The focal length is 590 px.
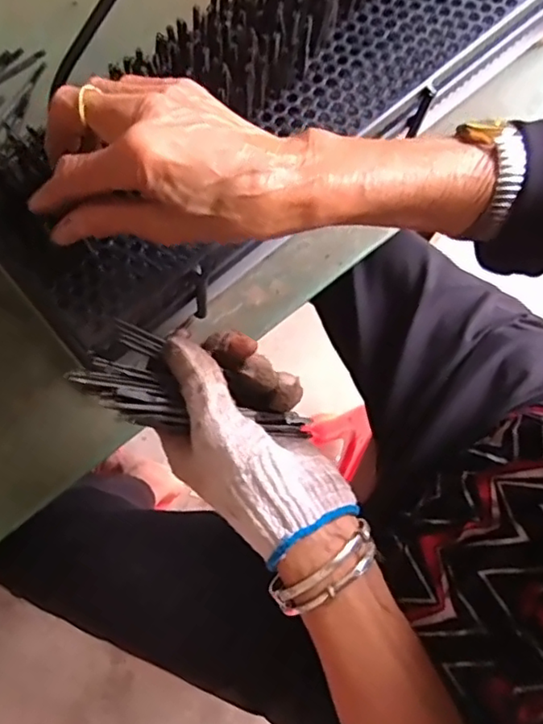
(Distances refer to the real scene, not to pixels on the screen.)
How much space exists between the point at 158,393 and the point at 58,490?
163 mm

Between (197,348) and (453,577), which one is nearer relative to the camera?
(197,348)

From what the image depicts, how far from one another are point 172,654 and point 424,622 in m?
0.240

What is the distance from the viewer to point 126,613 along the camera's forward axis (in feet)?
1.668

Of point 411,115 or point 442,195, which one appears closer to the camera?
point 442,195

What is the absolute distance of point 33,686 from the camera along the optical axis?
934 millimetres

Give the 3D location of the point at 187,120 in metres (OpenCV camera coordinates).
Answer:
(-0.041, -0.114, 0.288)

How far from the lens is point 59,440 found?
17.23 inches

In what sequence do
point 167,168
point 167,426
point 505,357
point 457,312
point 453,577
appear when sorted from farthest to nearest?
point 457,312
point 505,357
point 453,577
point 167,426
point 167,168

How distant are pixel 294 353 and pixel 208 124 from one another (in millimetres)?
806

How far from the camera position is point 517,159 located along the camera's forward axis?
13.07 inches

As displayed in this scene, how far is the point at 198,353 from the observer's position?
1.060 feet

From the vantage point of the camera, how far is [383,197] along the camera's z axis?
0.315 metres

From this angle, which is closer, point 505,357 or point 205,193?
point 205,193

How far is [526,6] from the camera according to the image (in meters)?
0.459

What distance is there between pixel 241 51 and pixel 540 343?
32.5 centimetres

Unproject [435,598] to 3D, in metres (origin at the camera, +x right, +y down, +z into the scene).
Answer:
(0.101, 0.149, 0.372)

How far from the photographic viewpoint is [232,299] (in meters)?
0.475

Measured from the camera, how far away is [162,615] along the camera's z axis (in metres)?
0.504

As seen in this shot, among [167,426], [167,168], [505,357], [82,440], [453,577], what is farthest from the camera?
[505,357]

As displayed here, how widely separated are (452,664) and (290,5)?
0.423 metres

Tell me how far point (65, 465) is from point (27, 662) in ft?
2.377

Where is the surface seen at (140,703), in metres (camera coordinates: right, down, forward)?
(-0.219, 0.571, 0.934)
